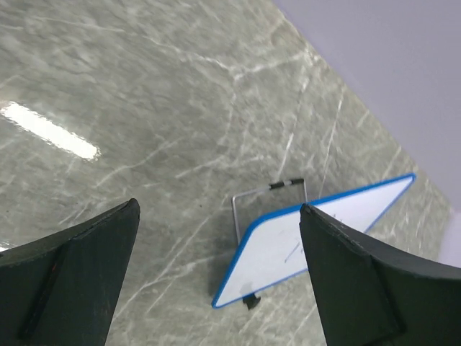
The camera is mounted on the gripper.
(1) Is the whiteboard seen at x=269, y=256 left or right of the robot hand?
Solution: Right
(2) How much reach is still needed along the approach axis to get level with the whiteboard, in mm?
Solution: 66 mm
